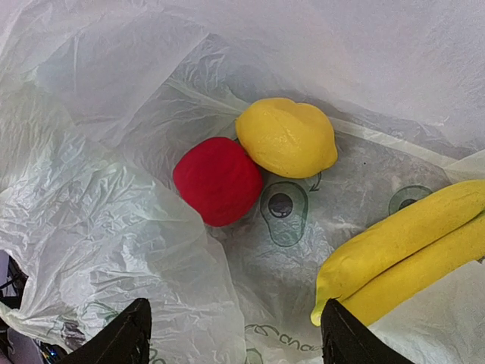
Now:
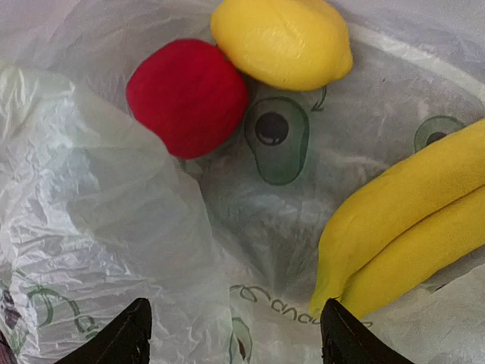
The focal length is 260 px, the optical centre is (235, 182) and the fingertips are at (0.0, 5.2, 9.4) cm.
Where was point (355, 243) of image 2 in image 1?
[345, 276]
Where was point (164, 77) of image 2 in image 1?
[204, 169]
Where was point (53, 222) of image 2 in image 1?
[131, 267]
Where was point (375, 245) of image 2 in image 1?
[359, 280]
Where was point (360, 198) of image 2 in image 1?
[348, 246]
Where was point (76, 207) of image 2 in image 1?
[150, 257]
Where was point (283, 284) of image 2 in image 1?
[288, 322]
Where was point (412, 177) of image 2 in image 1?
[387, 231]
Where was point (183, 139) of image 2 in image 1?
[215, 213]
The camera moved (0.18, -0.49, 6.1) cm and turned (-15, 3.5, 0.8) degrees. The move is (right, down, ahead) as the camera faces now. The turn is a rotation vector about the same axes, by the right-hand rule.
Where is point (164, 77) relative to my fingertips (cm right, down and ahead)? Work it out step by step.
In image 1: (204, 169)
Lens distortion: too large to triangulate
Depth by eye: about 13.4 cm
Right of the camera: about -4.0 cm
Down from the camera: about -5.9 cm
From the fingertips = (right, down, depth) - fingertips = (-4.0, -5.9, 13.4) - (0.0, 5.2, 9.4) = (-4.0, -11.1, 4.0) cm
Between the fingers? no
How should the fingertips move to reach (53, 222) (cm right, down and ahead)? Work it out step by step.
In image 1: (131, 267)
Lens distortion: too large to triangulate
Depth by eye: about 8.4 cm
Right of the camera: about -7.2 cm
Down from the camera: about 1.6 cm
From the fingertips = (right, down, depth) - fingertips = (-7.2, 1.6, 8.4) - (0.0, 5.2, 9.4) = (-7.2, -3.6, -1.0) cm
Between the fingers? no
